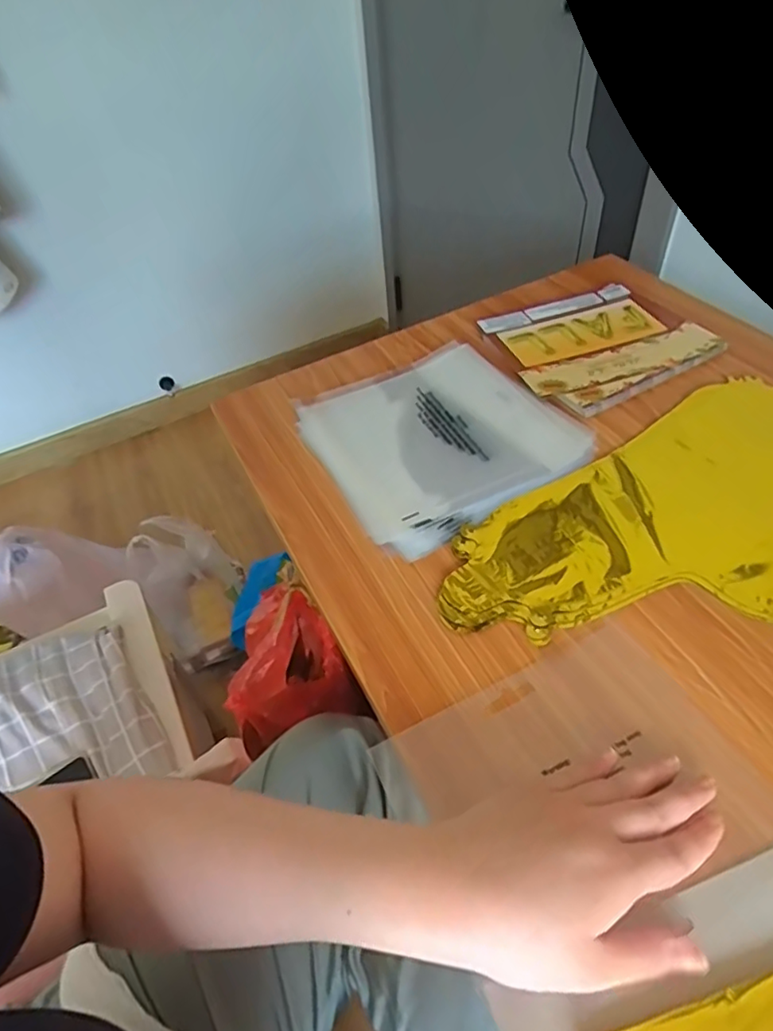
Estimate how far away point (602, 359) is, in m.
0.622
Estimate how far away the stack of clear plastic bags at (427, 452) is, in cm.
55.2
